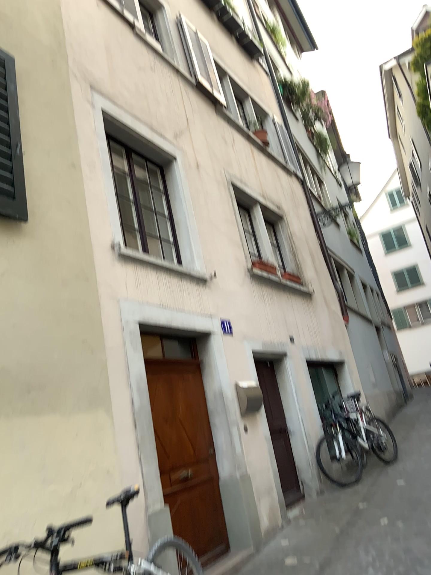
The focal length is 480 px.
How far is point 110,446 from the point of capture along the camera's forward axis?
10.4ft

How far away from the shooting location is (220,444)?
14.8ft

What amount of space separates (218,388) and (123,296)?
57.2 inches

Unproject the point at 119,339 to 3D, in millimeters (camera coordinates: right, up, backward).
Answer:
(-718, -392, -3541)

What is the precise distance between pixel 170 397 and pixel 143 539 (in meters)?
1.27

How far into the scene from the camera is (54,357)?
2979 millimetres

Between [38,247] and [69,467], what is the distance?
139 centimetres

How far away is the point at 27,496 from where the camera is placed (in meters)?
2.52

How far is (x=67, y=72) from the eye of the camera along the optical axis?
3.98 meters

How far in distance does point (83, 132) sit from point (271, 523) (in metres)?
4.01

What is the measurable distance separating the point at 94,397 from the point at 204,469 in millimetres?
1621

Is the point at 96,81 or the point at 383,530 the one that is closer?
the point at 383,530

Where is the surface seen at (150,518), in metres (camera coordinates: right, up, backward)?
(-0.44, -1.56, -3.22)

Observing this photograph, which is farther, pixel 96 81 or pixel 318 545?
pixel 96 81

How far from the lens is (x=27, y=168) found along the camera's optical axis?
129 inches

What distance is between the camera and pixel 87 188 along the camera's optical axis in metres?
3.81

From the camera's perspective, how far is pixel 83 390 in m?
3.11

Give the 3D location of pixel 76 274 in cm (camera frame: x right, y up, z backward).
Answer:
(-100, 8, -342)

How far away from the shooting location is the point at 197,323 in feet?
15.0

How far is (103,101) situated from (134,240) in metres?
1.36
